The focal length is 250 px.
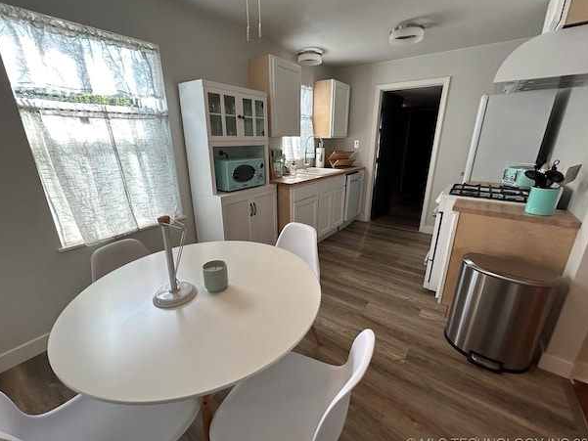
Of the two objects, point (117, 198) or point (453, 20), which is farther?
point (453, 20)

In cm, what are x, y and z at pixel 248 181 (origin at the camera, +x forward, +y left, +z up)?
(255, 45, 39)

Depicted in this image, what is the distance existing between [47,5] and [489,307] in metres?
3.19

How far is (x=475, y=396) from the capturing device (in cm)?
143

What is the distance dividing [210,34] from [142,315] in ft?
8.34

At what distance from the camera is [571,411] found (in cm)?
135

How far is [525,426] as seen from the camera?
4.18 feet

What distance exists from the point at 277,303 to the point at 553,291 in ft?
5.06

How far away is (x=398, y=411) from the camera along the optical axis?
135 centimetres

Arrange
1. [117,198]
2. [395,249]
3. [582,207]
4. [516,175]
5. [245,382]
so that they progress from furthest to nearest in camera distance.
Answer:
1. [395,249]
2. [516,175]
3. [117,198]
4. [582,207]
5. [245,382]

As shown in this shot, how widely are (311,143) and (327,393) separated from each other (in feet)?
12.0

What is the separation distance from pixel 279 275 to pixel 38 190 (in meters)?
1.65

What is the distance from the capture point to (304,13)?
2246 millimetres

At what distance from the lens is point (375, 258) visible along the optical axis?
3066mm

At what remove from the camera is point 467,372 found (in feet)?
5.17

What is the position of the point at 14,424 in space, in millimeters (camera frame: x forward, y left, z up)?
(729, 812, -594)

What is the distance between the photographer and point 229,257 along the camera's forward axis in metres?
1.41

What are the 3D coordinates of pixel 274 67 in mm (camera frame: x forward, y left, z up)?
(2694, 207, 1607)

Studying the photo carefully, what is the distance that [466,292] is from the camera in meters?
1.62

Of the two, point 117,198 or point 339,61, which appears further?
point 339,61

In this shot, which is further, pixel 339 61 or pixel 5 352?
pixel 339 61

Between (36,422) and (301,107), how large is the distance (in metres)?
3.79

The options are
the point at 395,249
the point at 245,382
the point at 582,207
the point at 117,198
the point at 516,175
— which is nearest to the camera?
the point at 245,382
